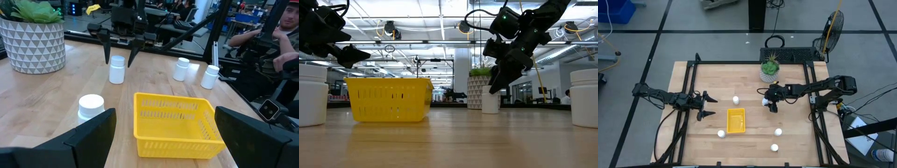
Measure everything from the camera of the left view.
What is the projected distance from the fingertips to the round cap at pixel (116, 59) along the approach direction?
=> 28.9 centimeters.
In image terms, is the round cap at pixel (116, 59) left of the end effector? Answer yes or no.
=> Yes.
